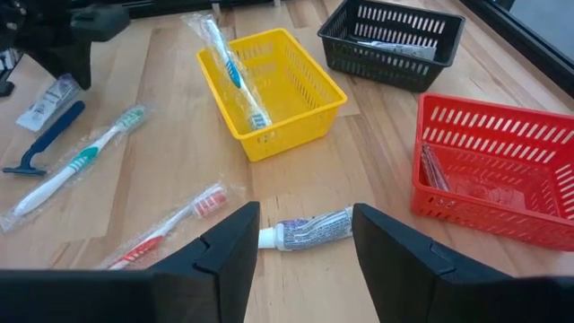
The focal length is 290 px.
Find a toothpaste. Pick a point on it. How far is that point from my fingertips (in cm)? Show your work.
Where the fingertips would meet: at (312, 213), depth ≈ 10.9 cm
Toothpaste: at (301, 233), depth ≈ 23.9 cm
Forward = object depth − fingertip depth = 23.9 − 10.9 = 13.0 cm
Right of the fingertips ≈ 0.4 cm
Down from the fingertips ≈ 3.9 cm
Total distance = √(forward² + right² + down²) = √(13.0² + 0.4² + 3.9²) = 13.6 cm
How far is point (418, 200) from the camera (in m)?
0.24
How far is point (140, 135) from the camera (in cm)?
33.9
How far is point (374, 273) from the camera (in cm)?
8.7
